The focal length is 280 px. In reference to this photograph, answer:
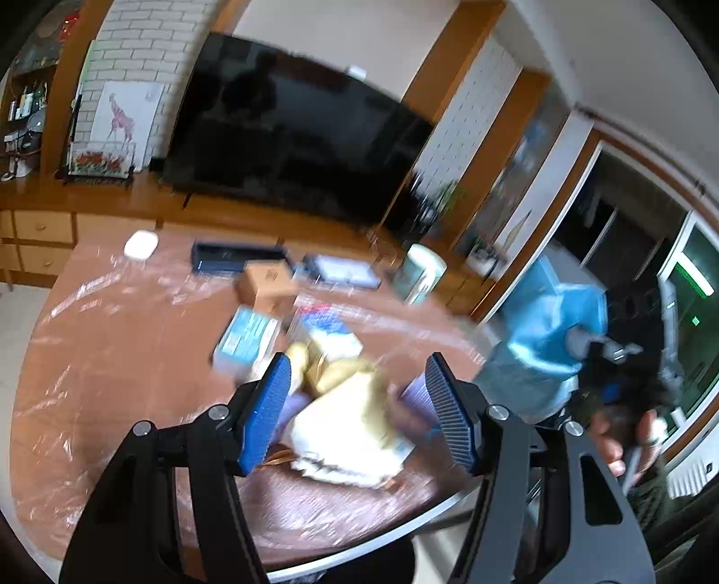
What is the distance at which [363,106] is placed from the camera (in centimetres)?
109.5

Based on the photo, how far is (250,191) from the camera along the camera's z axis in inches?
47.00

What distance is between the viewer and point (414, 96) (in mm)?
1353

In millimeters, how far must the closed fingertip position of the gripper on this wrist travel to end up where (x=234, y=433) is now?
71

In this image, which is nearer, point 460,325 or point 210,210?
point 210,210

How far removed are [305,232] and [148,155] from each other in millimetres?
1060

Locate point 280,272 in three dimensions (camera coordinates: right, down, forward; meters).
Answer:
(-0.099, -0.026, 0.346)

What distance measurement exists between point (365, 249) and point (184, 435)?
141.7 cm

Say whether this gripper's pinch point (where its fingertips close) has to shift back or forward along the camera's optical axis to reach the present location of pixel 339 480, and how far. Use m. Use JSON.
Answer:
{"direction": "forward", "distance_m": 0.065}

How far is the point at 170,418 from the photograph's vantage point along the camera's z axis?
0.605 feet

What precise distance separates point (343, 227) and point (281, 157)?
0.554 m

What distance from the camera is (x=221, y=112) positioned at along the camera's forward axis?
870 millimetres

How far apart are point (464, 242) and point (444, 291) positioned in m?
0.514

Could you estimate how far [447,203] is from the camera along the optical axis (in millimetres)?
1937

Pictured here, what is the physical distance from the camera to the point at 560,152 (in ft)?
5.765

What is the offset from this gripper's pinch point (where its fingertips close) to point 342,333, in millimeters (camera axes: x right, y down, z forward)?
(-16, 11, 183)

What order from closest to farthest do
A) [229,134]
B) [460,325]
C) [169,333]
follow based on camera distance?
[169,333] → [229,134] → [460,325]

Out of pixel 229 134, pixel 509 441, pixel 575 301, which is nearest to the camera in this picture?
pixel 509 441

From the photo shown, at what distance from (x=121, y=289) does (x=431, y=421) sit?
0.429 metres

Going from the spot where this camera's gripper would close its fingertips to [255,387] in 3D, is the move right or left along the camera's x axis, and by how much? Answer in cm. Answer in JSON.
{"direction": "left", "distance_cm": 3.6}

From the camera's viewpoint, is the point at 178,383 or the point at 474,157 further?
the point at 474,157

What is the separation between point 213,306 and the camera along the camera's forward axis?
0.310 meters

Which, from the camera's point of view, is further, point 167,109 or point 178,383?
point 167,109

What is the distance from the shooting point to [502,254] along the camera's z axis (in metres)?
2.169

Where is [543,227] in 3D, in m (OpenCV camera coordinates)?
(1.678, -0.590, 2.013)

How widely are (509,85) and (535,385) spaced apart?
8.502 ft

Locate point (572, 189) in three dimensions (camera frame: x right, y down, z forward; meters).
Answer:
(1.888, -0.908, 1.743)
